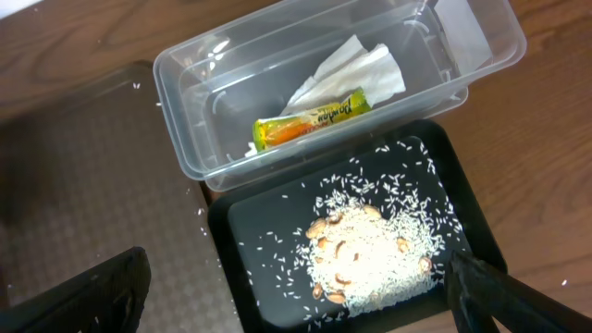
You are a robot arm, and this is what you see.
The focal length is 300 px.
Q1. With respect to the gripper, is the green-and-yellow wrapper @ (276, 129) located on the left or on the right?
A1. left

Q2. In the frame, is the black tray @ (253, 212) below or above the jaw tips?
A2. Above.

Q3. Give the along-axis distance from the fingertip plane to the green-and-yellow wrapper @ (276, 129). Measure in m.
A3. 0.244

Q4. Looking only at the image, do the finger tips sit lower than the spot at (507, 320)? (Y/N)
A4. N.

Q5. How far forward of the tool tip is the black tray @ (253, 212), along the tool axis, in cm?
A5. 22.9

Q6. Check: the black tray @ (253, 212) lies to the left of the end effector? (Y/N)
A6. Y.

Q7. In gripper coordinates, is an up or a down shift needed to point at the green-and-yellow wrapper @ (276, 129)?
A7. down

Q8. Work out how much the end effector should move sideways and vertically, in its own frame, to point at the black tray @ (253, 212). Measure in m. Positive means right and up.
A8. [-0.048, -0.127]

